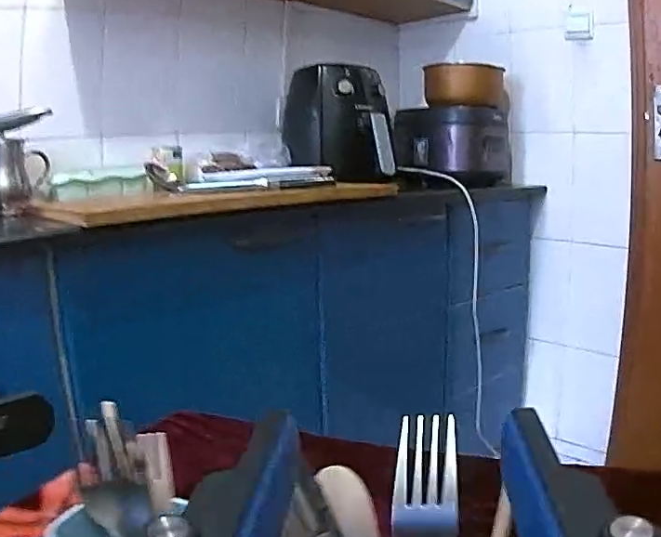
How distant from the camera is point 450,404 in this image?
1.35 meters

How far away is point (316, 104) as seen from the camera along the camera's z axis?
123.5cm

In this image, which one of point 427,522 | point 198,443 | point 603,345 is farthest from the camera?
point 603,345

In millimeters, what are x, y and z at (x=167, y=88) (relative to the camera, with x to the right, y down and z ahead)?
(-397, -428, 1285)

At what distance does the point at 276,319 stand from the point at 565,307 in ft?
2.93

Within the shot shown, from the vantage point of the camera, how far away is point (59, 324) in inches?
28.26

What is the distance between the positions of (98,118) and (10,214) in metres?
0.31

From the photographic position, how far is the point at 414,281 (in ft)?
3.92

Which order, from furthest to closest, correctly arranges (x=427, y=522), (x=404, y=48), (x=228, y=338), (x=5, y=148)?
(x=404, y=48), (x=5, y=148), (x=228, y=338), (x=427, y=522)

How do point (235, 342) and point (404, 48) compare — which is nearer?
point (235, 342)

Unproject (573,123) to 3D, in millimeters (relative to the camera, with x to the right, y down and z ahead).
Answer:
(633, -390, 1376)

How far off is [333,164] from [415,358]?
462 mm

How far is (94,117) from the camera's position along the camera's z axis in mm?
1177

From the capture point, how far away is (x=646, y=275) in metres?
1.20

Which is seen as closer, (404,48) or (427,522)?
(427,522)

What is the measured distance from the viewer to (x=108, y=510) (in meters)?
0.24

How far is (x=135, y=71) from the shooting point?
1222 mm

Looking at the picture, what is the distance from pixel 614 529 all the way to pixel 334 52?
1667mm

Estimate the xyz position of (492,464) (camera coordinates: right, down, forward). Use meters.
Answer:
(0.138, 0.172, 0.462)

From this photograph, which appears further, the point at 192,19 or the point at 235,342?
the point at 192,19

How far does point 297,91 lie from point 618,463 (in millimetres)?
1261

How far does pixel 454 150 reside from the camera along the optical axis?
1388mm

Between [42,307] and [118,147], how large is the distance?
62.5 cm
